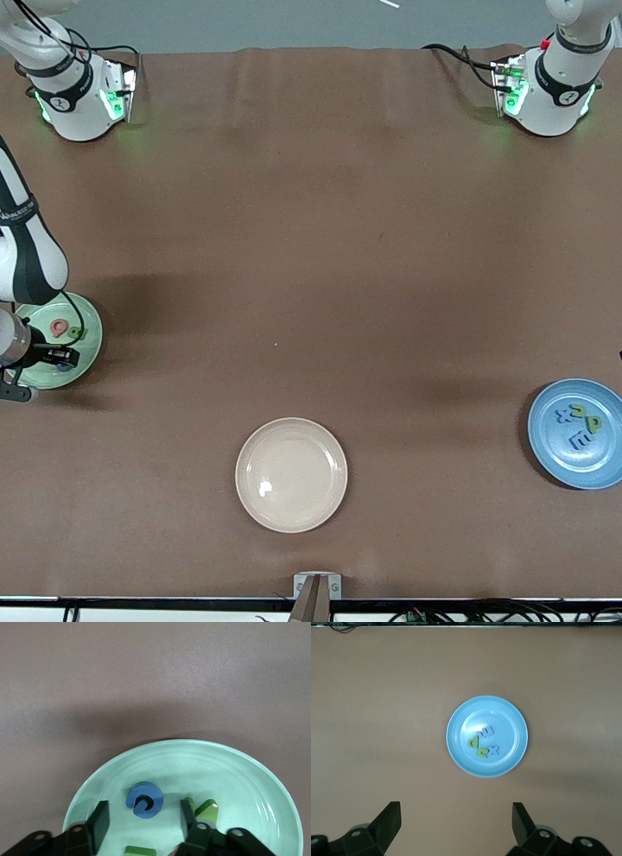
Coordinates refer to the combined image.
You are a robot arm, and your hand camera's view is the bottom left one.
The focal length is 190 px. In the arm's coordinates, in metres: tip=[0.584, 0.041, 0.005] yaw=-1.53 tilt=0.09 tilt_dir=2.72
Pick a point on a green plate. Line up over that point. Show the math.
Green plate: at (243, 767)
Where the gripper would land: (144, 808)
Gap right in the image ≈ 0.082 m
Gap up in the image ≈ 0.039 m
Image right, in the arm's axes = (cos(yaw), sin(yaw)) = (cos(-1.53), sin(-1.53)) = (0.041, -0.999)
Image up, in the arm's axes = (-sin(yaw), cos(yaw)) = (0.999, 0.041)
Move = gap right × image right + gap up × image up = 0.082 × (0.041, -0.999) + 0.039 × (0.999, 0.041) = (0.042, -0.080) m
Target = tip + move = (0.584, 0.041) + (0.042, -0.080) = (0.626, -0.039) m
Distance to move = √(0.042² + (-0.080)²) = 0.090 m
Lined up to begin with (within 0.02 m)? 0.090 ≥ 0.02, so no
